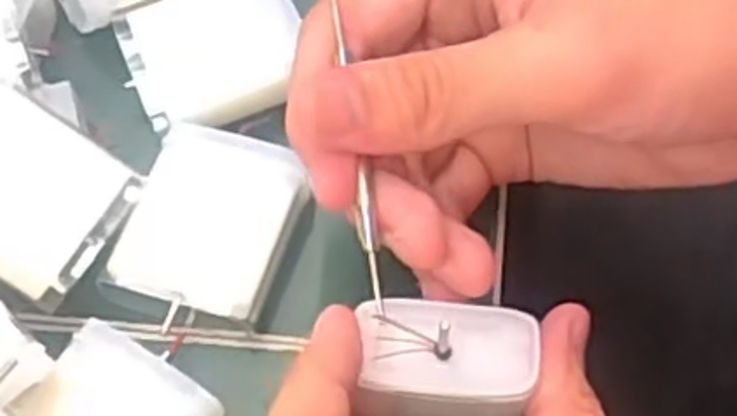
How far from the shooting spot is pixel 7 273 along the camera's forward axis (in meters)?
0.267

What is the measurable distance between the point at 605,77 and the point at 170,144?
120 millimetres

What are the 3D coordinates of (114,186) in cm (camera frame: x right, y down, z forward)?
(-6.5, -0.6, 27.5)

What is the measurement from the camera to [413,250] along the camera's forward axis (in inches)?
9.16

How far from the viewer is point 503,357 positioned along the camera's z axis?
0.228m

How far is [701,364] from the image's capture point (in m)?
0.448

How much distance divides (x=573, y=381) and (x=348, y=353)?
56 millimetres

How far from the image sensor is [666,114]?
0.778 ft

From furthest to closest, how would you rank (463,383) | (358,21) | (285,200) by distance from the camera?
(285,200) > (358,21) > (463,383)

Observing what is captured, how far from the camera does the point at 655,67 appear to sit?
0.759ft

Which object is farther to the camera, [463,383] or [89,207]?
[89,207]

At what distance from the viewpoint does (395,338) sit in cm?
22.9

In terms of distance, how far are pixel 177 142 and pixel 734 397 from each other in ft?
0.898

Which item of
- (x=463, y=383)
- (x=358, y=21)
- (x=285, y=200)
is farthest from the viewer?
(x=285, y=200)

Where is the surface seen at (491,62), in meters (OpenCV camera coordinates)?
(0.027, -0.031, 0.230)

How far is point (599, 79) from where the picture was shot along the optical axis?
0.229 m

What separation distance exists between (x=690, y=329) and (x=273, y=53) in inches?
9.48

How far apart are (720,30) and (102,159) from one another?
0.504ft

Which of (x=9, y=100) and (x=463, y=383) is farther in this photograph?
(x=9, y=100)

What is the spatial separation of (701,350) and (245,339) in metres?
0.244

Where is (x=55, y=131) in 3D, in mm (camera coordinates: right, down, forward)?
(-80, -19, 272)

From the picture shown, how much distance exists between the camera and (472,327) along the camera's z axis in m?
0.231

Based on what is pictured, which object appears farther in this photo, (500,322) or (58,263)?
(58,263)
